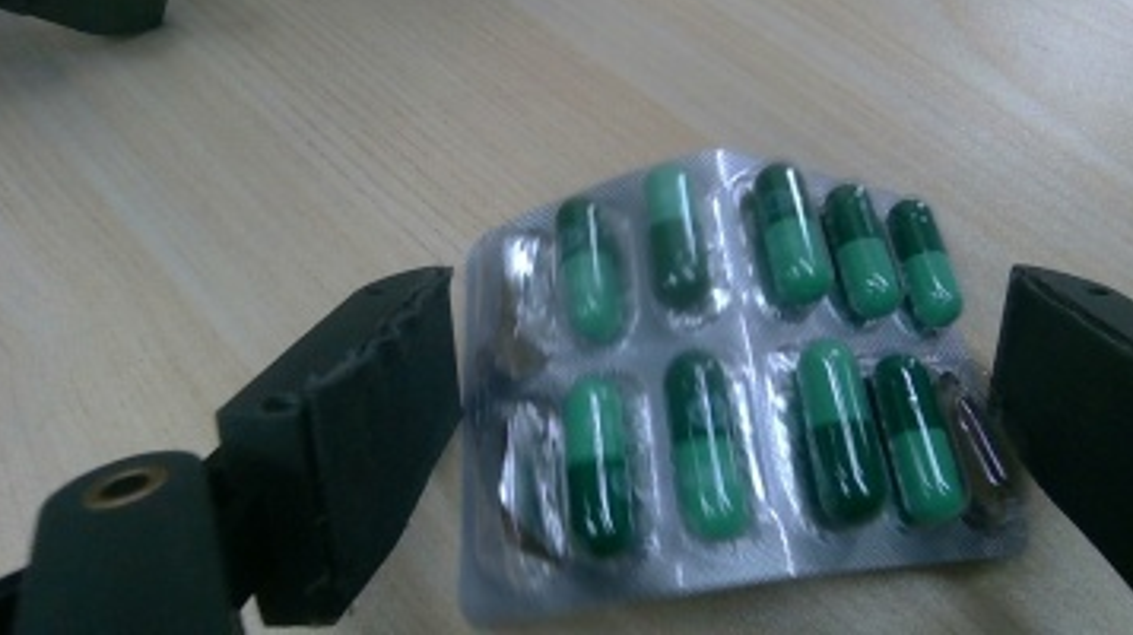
For the blister pack, the width is 69 mm.
